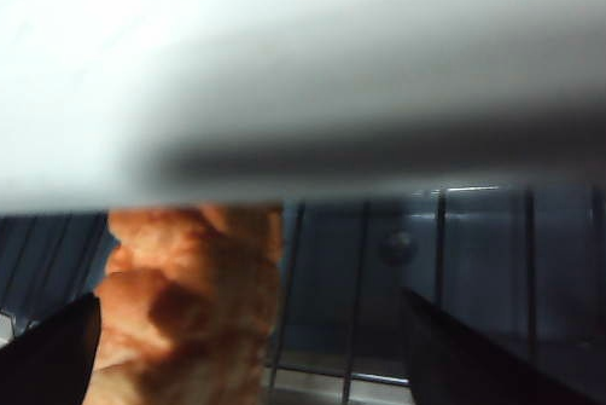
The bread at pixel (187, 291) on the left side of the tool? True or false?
true

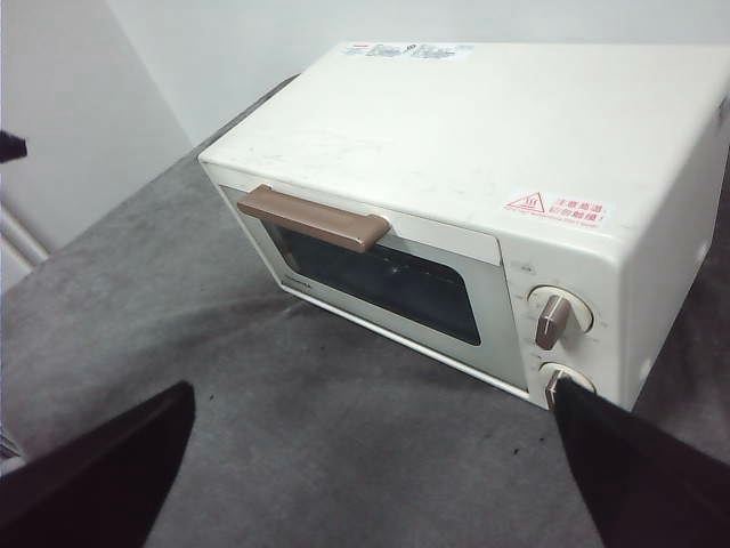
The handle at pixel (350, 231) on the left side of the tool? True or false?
true

